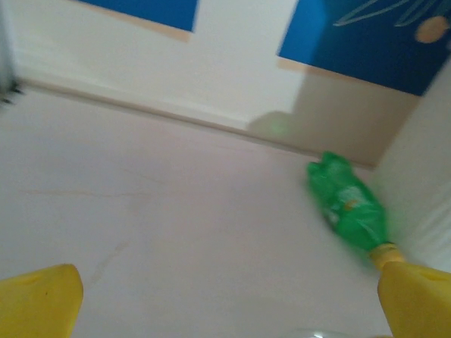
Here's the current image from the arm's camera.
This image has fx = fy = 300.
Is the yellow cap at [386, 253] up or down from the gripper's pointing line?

It's down.

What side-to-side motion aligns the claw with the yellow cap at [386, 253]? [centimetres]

Just about 17.0 cm right.

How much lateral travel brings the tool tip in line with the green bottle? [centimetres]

14.7 cm right, roughly.

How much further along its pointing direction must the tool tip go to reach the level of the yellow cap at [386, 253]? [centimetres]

17.7 cm or so.

